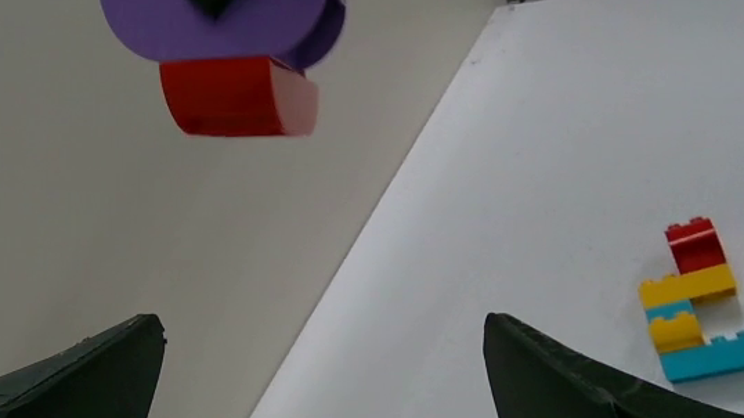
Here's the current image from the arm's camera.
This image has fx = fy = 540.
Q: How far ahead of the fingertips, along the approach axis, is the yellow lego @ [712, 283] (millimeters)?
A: Roughly 161 mm
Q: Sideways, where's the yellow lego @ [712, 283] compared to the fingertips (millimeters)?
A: 286 mm to the right
